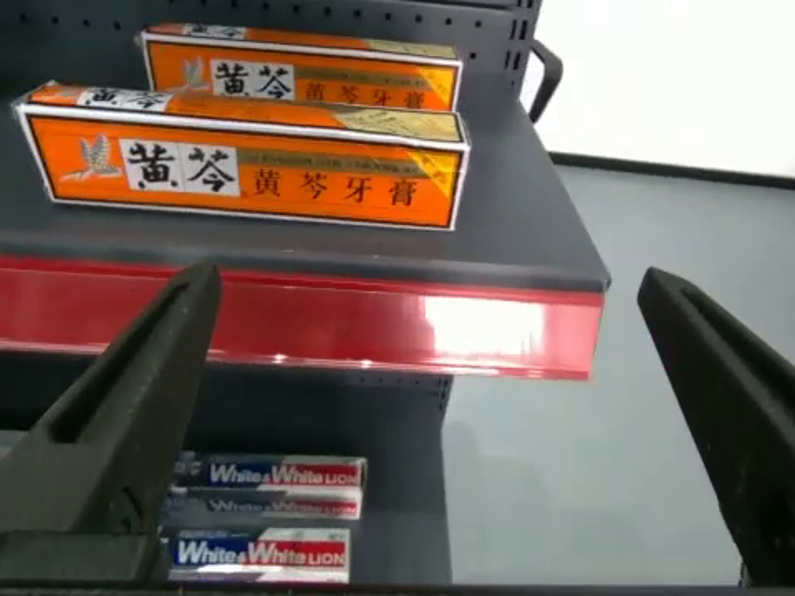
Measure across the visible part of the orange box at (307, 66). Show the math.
Physical size ≈ 19.2 cm
Opposite edges: (145, 55), (459, 78)
Apparent size = sqrt((459 - 145)^2 + (78 - 55)^2) = 315 px
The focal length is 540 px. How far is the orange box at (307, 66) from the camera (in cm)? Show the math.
Depth = focal length * physical size / apparent size = 540 * 19.2 / 315 = 32.9 cm
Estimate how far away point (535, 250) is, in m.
0.256
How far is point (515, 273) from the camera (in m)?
0.246
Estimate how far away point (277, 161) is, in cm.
24.3
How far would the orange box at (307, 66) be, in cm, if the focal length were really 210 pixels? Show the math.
Depth = focal length * physical size / apparent size = 210 * 19.2 / 315 = 12.8 cm
